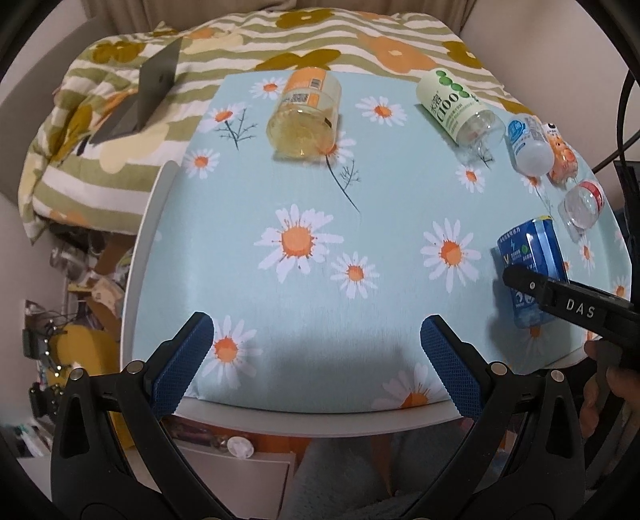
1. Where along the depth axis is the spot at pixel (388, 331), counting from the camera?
Close to 16.9 cm.
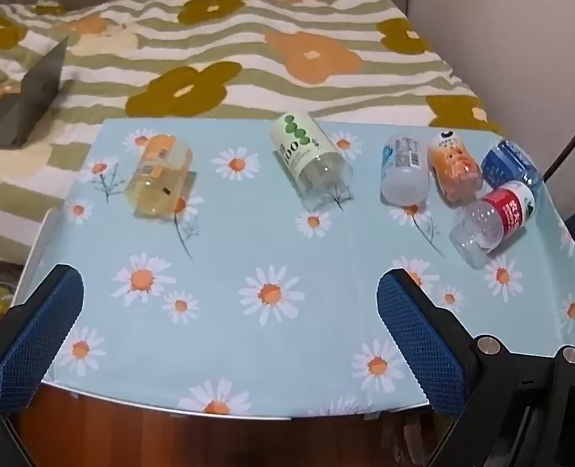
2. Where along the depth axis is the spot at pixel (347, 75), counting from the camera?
Close to 89.6 cm.
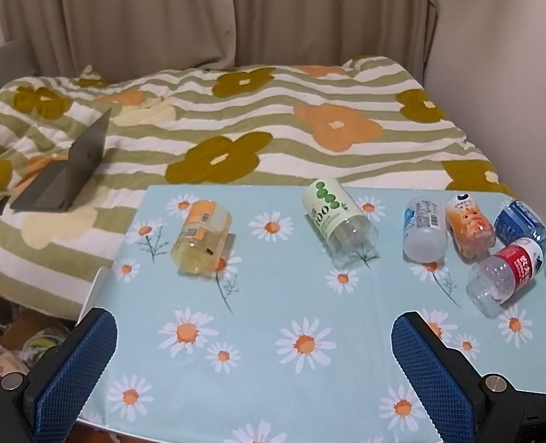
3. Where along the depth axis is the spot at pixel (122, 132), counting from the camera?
Close to 100.9 cm.
